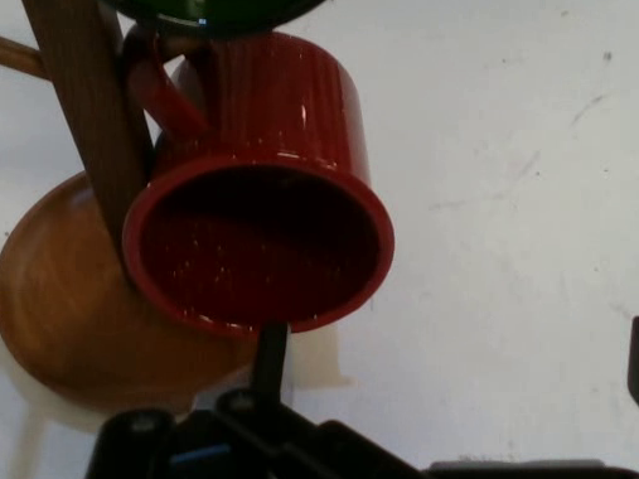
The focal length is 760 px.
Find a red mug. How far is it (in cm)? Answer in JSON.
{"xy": [257, 226], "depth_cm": 34.7}
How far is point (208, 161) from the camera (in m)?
0.254
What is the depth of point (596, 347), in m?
0.348
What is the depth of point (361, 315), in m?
0.364
